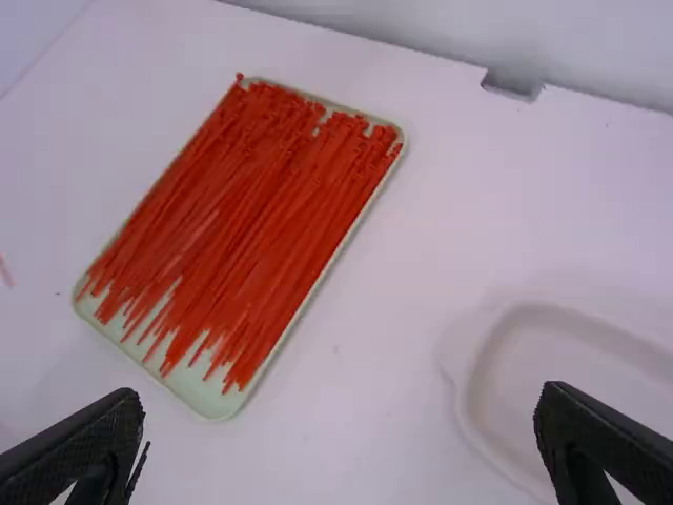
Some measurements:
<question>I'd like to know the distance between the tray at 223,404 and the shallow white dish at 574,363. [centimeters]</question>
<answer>~32 centimeters</answer>
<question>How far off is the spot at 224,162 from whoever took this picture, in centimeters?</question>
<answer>~51 centimeters</answer>
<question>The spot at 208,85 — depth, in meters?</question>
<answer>~0.58 meters</answer>
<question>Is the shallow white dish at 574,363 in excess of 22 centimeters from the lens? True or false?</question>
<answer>true</answer>
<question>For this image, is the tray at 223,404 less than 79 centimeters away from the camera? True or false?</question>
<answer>true</answer>
